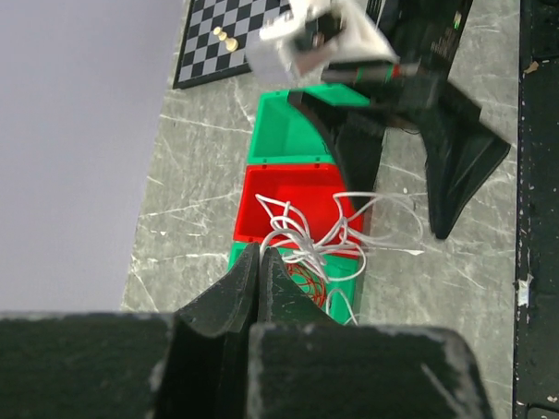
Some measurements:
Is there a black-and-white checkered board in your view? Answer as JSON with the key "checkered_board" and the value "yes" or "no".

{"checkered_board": "yes"}

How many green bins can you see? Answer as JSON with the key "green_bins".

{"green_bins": 2}

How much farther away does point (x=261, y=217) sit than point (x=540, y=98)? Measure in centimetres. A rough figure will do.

14

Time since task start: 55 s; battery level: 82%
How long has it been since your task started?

It has been 55 seconds since my task started.

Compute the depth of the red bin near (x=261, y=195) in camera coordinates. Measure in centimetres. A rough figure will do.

59

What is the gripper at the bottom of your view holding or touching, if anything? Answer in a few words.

A white cable

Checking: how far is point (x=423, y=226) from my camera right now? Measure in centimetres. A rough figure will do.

49

